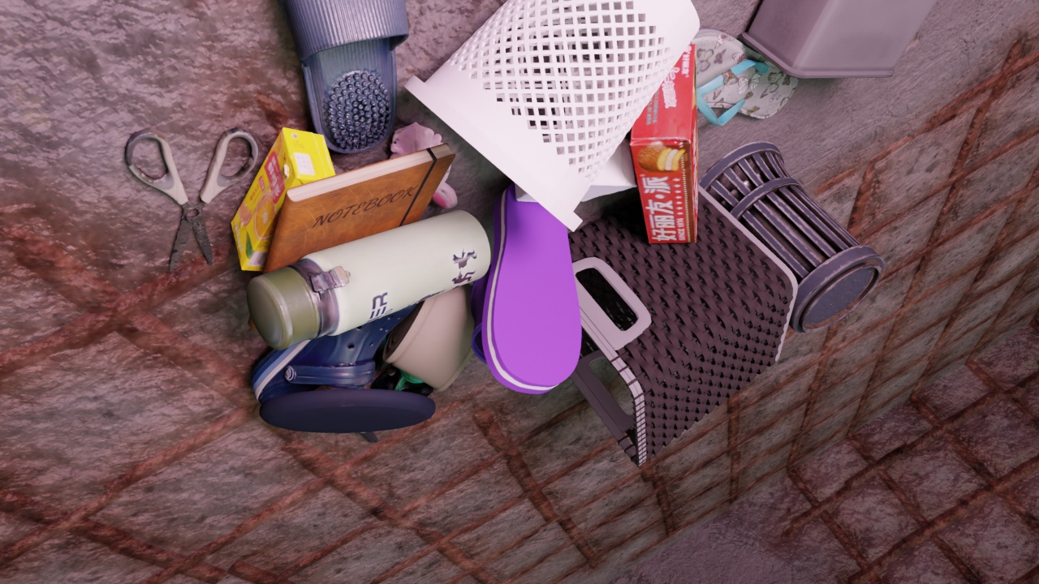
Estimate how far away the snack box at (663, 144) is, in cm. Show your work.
Opposite edges: (691, 43), (691, 242)
Actual size across the line of sight: about 21.7 cm
Apparent size = 242 - 43 = 199 px
Focal length: about 740 px
Depth = focal length * actual size / apparent size = 740 * 21.7 / 199 = 80.7 cm
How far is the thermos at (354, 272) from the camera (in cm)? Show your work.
Opposite edges: (251, 319), (486, 233)
Actual size across the line of sight: about 23.1 cm
Apparent size = sqrt((486 - 251)^2 + (319 - 233)^2) = 250 px
Depth = focal length * actual size / apparent size = 740 * 23.1 / 250 = 68.4 cm
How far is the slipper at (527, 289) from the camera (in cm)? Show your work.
Opposite edges: (515, 185), (515, 391)
Actual size across the line of sight: about 22.1 cm
Apparent size = 391 - 185 = 206 px
Depth = focal length * actual size / apparent size = 740 * 22.1 / 206 = 79.4 cm
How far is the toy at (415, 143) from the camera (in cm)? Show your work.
Opposite edges: (393, 134), (457, 201)
Actual size across the line of sight: about 9.3 cm
Apparent size = sqrt((457 - 393)^2 + (201 - 134)^2) = 93 px
Depth = focal length * actual size / apparent size = 740 * 9.3 / 93 = 74.0 cm
